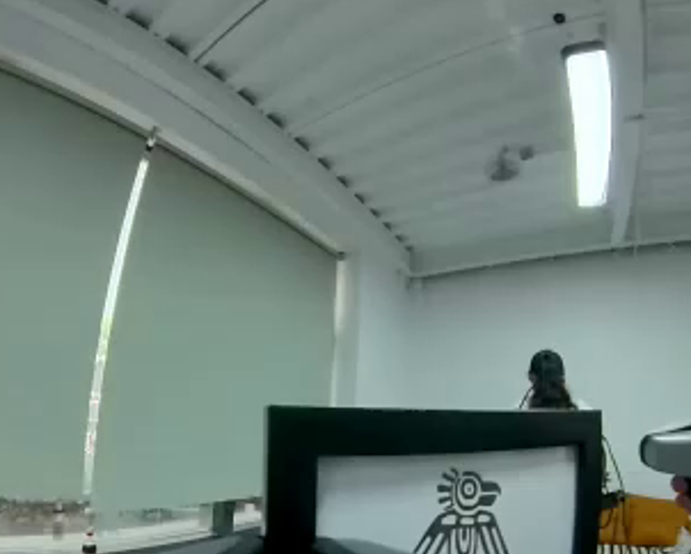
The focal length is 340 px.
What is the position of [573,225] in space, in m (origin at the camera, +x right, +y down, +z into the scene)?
(1.827, -0.490, 2.672)

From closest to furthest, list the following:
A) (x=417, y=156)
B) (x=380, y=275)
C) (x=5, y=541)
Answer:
(x=5, y=541)
(x=417, y=156)
(x=380, y=275)

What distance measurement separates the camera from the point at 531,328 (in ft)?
8.845

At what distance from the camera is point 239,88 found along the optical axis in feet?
5.498

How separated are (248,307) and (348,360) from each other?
916 millimetres

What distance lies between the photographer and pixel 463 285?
121.18 inches

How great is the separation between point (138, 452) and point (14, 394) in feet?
1.672

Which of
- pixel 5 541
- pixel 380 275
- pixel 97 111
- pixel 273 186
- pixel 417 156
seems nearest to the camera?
pixel 5 541

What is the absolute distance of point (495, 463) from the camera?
12.2 cm

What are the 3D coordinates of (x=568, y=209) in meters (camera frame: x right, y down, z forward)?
(1.671, -0.574, 2.506)

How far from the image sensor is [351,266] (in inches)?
103.11

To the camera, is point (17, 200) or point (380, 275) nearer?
point (17, 200)

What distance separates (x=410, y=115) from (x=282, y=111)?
27.40 inches

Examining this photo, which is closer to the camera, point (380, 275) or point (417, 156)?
point (417, 156)

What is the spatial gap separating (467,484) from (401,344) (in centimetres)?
281.0

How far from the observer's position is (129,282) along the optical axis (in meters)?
1.183

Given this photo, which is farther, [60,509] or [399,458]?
[60,509]

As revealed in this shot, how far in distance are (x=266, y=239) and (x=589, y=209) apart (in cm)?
234.2

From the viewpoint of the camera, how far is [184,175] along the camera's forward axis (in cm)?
151.1

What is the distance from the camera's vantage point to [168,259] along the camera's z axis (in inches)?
53.40

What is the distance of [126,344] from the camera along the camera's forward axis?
3.669 feet

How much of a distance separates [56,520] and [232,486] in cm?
81.8

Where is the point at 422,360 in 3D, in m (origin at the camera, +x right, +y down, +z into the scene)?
(0.689, 0.713, 2.978)
